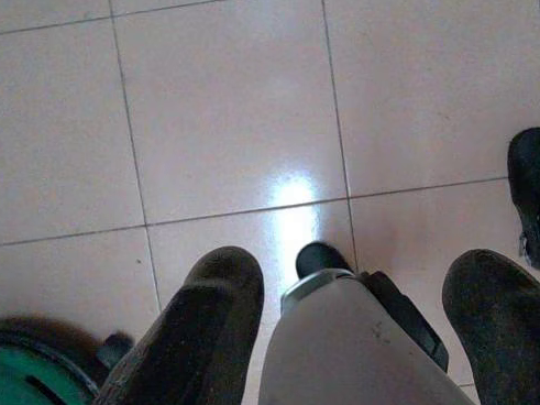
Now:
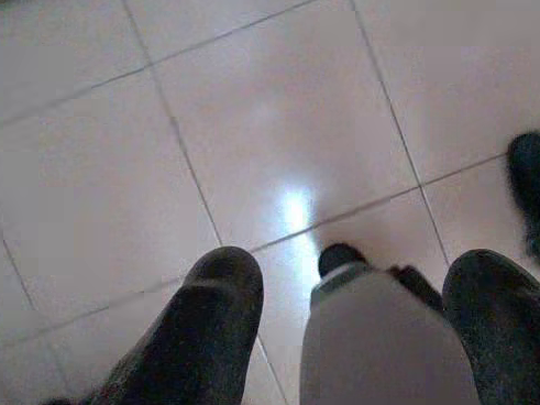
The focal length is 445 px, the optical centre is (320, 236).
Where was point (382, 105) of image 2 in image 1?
[330, 109]
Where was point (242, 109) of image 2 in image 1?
[192, 81]
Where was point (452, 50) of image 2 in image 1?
[412, 71]
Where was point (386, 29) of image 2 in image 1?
[351, 34]
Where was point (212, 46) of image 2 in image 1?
[176, 12]
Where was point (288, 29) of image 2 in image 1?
[254, 12]
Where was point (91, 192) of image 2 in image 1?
[29, 127]
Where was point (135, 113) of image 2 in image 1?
[88, 61]
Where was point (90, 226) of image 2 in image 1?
[22, 160]
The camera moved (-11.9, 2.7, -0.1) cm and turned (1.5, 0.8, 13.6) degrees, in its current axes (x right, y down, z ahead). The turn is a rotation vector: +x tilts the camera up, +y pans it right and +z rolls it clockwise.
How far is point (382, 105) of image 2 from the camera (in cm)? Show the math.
Same point in image 1: (330, 109)
Lens distortion: small
Corrected for the turn = (330, 109) rotated by (-1.5, -0.8, -13.6) degrees = (295, 123)
Shift in x = 295 − 382 = -87 px
Pixels from centre = 295 − 320 = -25 px
Depth = (focal length × move right − pixels from centre × move ahead) / shift = (445 × (-11.9) − (-25) × (-0.1)) / (-87) = (-5295.5 − 2.5) / (-87) = -5298 / (-87) = 60.9 cm
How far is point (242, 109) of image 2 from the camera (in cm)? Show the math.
Same point in image 1: (192, 81)
Lens distortion: small
Corrected for the turn = (192, 81) rotated by (-1.5, -0.8, -13.6) degrees = (155, 128)
Shift in x = 155 − 242 = -87 px
Pixels from centre = 155 − 320 = -165 px
Depth = (focal length × move right − pixels from centre × move ahead) / shift = (445 × (-11.9) − (-165) × (-0.1)) / (-87) = (-5295.5 − 16.5) / (-87) = -5312 / (-87) = 61.1 cm
